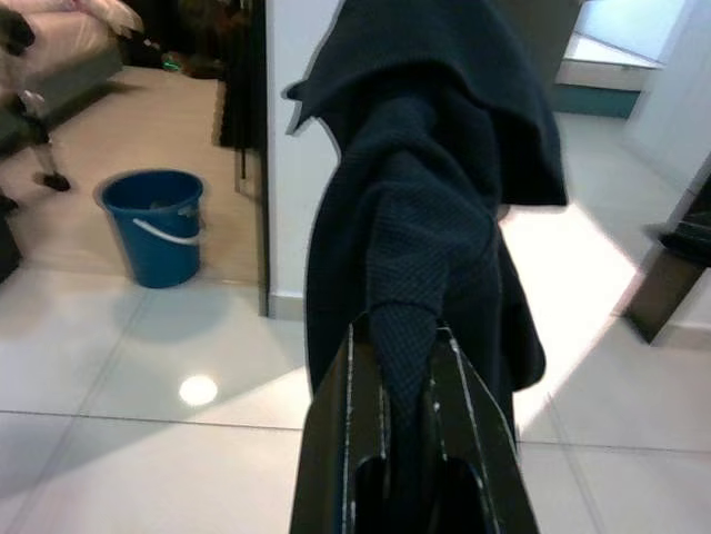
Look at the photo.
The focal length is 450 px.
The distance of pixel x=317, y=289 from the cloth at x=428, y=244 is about 3.7 centimetres.
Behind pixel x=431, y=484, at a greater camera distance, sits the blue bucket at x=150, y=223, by 106.9 centimetres.
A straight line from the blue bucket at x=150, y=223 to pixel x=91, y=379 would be 39.8 centimetres long.
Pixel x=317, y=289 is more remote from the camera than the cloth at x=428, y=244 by 2.5 centimetres.
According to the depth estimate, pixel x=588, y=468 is 104.9 centimetres from the camera.
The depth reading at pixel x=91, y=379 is 104.1 centimetres.
